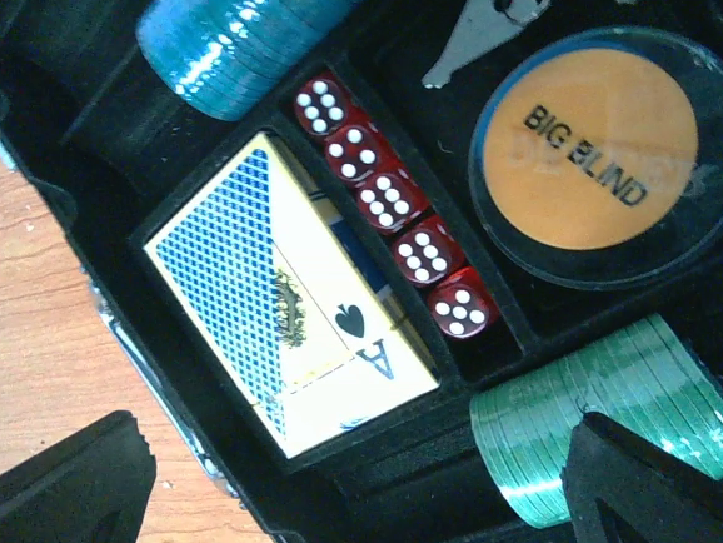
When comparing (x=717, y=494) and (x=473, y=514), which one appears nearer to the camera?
(x=717, y=494)

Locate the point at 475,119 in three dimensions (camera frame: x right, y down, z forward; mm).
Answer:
(32, -43, 138)

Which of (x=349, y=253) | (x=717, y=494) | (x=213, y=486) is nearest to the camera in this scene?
(x=717, y=494)

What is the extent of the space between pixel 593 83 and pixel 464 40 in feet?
0.121

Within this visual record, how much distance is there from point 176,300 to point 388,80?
101 mm

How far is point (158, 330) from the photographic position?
16.6cm

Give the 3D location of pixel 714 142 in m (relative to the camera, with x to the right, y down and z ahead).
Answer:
(0.080, -0.029, 0.111)

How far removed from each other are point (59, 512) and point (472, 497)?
0.136 metres

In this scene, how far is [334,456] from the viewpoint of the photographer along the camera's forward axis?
0.181m

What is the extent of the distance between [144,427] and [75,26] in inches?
6.83

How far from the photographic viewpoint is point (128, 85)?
0.158 metres

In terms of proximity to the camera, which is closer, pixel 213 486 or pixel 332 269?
pixel 332 269

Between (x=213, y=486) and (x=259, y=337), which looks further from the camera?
(x=213, y=486)

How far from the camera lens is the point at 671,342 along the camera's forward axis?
111 millimetres

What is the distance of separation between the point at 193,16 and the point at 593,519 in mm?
137

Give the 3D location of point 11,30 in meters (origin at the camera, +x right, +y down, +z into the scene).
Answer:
(-0.123, -0.085, 0.166)

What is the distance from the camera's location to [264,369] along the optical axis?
0.163 metres

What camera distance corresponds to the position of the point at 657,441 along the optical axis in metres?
0.110

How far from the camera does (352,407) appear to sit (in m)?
0.155

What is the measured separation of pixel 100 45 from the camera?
0.173 m

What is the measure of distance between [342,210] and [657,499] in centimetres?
10.3

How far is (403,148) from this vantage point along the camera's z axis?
136 mm

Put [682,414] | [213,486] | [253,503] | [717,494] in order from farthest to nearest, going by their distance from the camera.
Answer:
1. [213,486]
2. [253,503]
3. [682,414]
4. [717,494]
